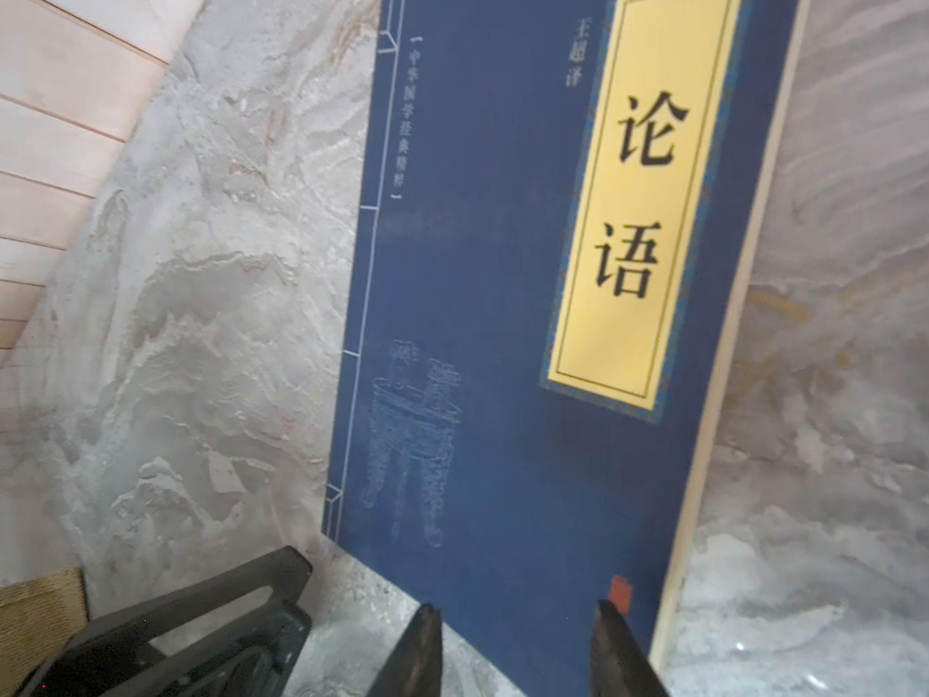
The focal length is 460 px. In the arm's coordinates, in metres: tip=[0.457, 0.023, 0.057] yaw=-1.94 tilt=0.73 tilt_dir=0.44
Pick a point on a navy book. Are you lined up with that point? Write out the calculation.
Navy book: at (579, 93)
Spot straight below the gripper: (593, 569)
Gap right in the picture ≈ -0.003 m
Gap up in the picture ≈ 0.120 m
Picture right, in the arm's axes = (cos(yaw), sin(yaw)) = (cos(-1.94), sin(-1.94)) = (-0.361, -0.933)
Picture up, in the arm's axes = (-sin(yaw), cos(yaw)) = (0.933, -0.361)
Move = gap right * picture right + gap up * picture up = -0.003 * (-0.361, -0.933) + 0.120 * (0.933, -0.361) = (0.113, -0.041) m
Goal = tip + move = (0.457, 0.023) + (0.113, -0.041) = (0.570, -0.018) m
Distance to move = sqrt(0.113^2 + (-0.041)^2) = 0.120 m
Lined up (within 0.02 m)? 0.120 >= 0.02, so no
